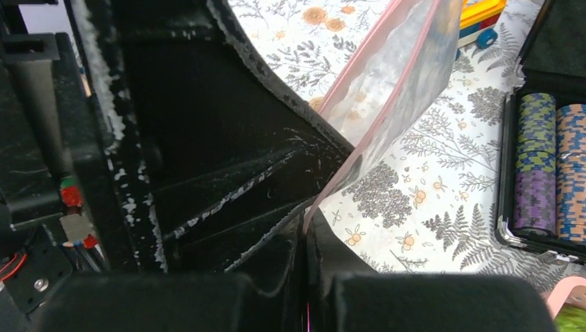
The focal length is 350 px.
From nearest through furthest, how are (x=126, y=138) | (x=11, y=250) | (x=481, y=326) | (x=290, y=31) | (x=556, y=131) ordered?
(x=481, y=326)
(x=126, y=138)
(x=556, y=131)
(x=11, y=250)
(x=290, y=31)

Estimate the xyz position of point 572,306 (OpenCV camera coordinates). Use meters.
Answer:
(0.261, 0.131, 0.306)

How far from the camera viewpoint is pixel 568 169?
0.365m

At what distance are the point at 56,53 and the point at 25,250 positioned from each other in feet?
1.542

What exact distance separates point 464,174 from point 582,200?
119mm

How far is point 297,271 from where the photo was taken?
0.257 feet

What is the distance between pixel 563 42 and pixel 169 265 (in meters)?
0.494

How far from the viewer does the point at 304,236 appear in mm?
108

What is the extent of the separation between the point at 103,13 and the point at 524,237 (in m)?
0.408

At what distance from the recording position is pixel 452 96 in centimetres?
46.9

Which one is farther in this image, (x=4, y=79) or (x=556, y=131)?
(x=556, y=131)

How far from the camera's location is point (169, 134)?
0.242 ft

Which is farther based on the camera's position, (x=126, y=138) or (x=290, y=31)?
(x=290, y=31)

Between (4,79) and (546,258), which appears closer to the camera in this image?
(4,79)

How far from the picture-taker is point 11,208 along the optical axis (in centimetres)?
8.5

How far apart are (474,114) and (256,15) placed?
1.234 ft

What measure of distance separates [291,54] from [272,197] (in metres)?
0.467

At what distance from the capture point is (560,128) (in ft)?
1.289

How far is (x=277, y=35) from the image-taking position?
55.6cm

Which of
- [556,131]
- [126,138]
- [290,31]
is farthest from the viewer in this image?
[290,31]

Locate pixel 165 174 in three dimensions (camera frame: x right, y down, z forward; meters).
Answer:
(-0.029, 0.002, 0.079)

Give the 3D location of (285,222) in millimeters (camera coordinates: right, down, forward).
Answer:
(-2, 19, 114)

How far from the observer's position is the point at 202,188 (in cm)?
8.5
